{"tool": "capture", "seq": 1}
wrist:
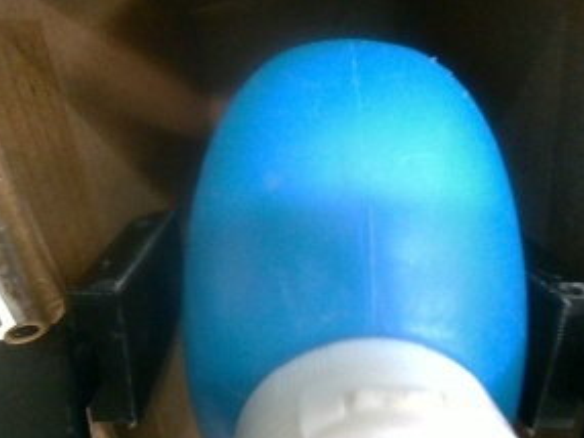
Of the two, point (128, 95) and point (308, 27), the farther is point (308, 27).
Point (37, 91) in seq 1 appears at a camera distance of 2.9 in.
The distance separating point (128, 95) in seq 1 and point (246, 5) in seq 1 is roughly 4.1 in.
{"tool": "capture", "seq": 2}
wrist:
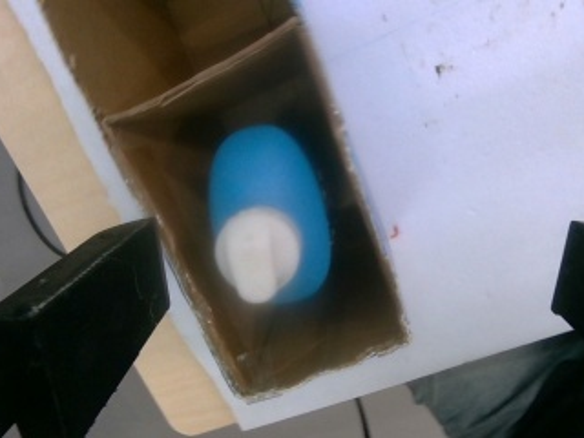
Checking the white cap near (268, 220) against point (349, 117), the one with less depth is the white cap near (268, 220).
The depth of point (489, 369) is 17.9 in.
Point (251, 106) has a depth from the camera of 12.9 in.
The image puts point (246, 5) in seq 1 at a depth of 7.6 in.
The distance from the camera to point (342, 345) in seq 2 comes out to 8.1 in.
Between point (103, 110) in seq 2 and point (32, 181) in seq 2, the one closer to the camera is point (103, 110) in seq 2.
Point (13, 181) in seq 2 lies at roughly 46.7 in from the camera.
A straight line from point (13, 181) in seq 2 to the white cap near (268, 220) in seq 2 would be 51.3 in long.
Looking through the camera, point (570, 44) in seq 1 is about 3.3 in away.
